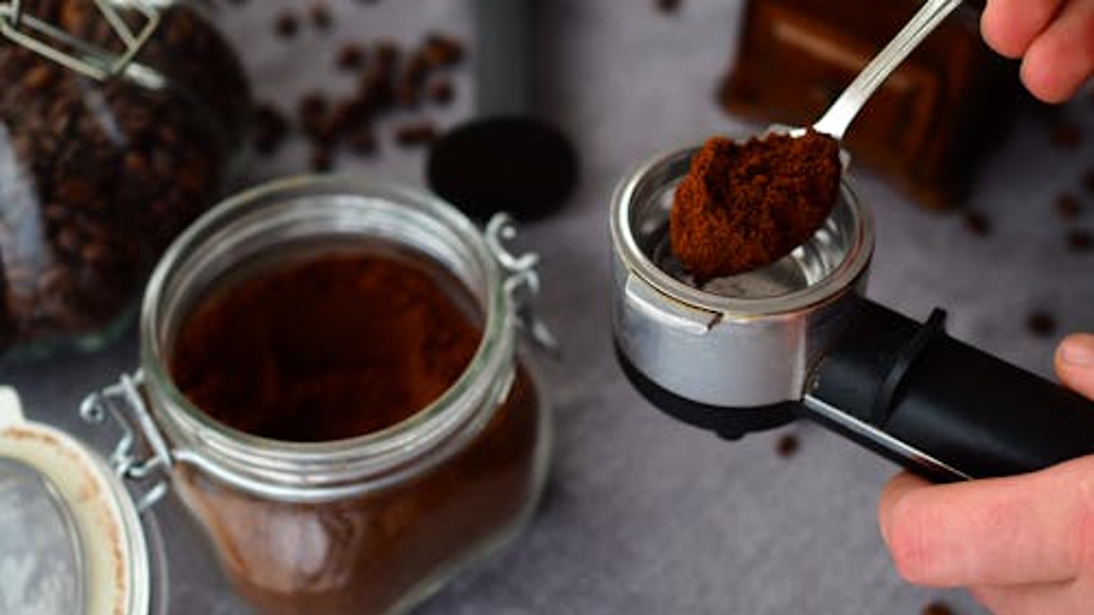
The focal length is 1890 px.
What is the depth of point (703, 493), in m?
0.55
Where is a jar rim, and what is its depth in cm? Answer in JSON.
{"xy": [346, 447], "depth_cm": 47.0}
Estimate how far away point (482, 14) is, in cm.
65.1
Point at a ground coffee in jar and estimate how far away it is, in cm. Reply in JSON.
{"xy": [324, 346], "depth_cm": 52.6}
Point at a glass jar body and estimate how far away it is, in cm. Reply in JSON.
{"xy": [355, 480], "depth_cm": 48.1}
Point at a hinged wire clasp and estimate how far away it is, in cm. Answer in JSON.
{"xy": [519, 281], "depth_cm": 52.1}
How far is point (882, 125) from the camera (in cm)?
61.5
